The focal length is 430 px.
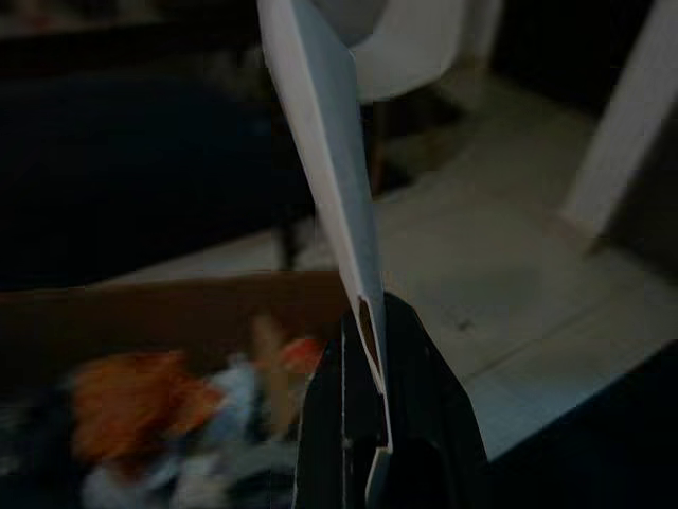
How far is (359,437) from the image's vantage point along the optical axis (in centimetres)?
6.7

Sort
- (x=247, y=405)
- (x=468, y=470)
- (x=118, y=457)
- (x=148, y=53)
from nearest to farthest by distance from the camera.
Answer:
(x=468, y=470) → (x=118, y=457) → (x=247, y=405) → (x=148, y=53)

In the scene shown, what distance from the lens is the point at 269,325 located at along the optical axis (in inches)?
19.57

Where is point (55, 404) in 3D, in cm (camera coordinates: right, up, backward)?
(-27.2, -14.7, -42.4)

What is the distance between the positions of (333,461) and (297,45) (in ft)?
0.243

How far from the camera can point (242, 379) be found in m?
0.478

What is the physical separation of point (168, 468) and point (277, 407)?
110 mm

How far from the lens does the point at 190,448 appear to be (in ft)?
1.367

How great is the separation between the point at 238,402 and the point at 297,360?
7.9 centimetres

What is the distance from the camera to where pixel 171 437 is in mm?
406

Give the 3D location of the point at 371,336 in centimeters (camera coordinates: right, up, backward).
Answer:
(0.6, -1.5, -7.9)

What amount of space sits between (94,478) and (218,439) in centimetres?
11.3

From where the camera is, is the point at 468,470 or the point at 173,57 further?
the point at 173,57

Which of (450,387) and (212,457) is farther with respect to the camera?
(212,457)

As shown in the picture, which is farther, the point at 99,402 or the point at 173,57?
the point at 173,57

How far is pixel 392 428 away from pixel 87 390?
0.440 meters

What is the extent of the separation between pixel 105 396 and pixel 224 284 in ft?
0.507

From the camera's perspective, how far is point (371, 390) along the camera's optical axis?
2.87 inches

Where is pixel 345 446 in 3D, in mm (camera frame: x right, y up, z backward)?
(2, -29, -66)

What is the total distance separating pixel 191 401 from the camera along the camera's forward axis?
0.403 metres

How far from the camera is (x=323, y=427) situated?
0.069 m

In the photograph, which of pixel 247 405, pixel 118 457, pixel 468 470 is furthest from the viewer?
pixel 247 405

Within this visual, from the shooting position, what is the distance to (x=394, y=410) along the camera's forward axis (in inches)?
2.76
